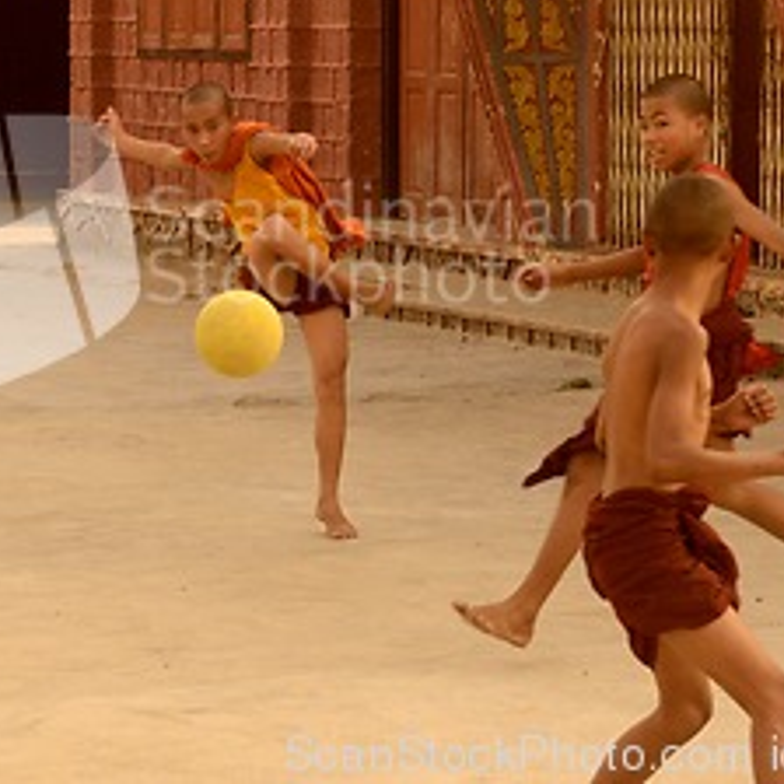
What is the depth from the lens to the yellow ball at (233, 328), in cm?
1018.8
